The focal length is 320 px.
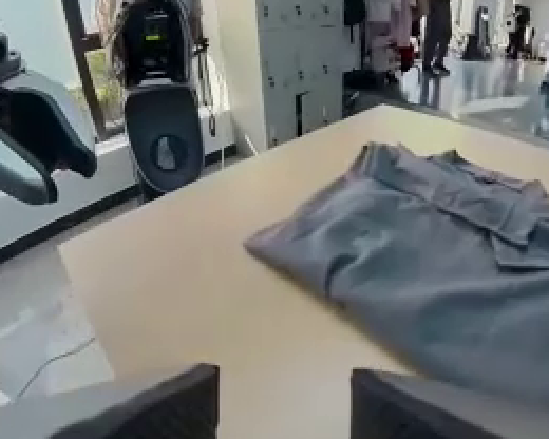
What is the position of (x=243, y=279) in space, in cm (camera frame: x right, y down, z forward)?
(-4.0, 7.8, 40.6)

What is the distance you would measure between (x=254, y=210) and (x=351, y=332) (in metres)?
0.28

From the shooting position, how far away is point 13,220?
1.66 m

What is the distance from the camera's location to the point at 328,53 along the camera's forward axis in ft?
7.58

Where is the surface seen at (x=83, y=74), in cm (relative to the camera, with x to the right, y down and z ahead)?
(-125.7, -94.2, 180.8)

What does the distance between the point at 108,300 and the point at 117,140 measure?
2.00 metres

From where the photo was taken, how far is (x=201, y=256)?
1.480ft

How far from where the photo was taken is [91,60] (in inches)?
72.03

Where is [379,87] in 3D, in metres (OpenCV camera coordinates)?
(1.099, -1.394, 3.112)

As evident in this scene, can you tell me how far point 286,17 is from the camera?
1.90m

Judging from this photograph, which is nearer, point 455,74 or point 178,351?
point 178,351

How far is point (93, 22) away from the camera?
1755 mm

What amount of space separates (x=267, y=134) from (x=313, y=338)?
2.04 meters

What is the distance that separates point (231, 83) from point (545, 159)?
209.2 centimetres

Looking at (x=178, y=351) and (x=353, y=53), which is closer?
(x=178, y=351)

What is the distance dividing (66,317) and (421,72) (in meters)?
4.51

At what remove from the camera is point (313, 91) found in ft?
7.74

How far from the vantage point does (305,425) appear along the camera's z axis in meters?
0.25

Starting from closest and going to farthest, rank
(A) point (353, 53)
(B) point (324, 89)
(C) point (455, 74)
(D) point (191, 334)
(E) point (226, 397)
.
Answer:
(E) point (226, 397) → (D) point (191, 334) → (B) point (324, 89) → (A) point (353, 53) → (C) point (455, 74)

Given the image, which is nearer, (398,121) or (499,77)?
(398,121)

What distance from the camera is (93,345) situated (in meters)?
1.24

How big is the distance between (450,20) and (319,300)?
4537 millimetres

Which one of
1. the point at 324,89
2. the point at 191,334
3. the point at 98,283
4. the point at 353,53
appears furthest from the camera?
the point at 353,53
